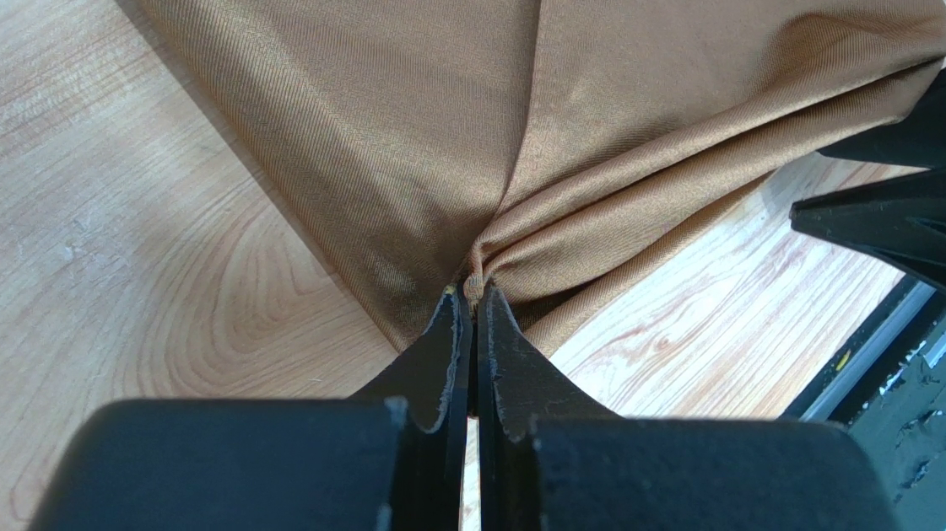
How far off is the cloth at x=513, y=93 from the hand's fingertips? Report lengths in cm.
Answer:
5.9 cm
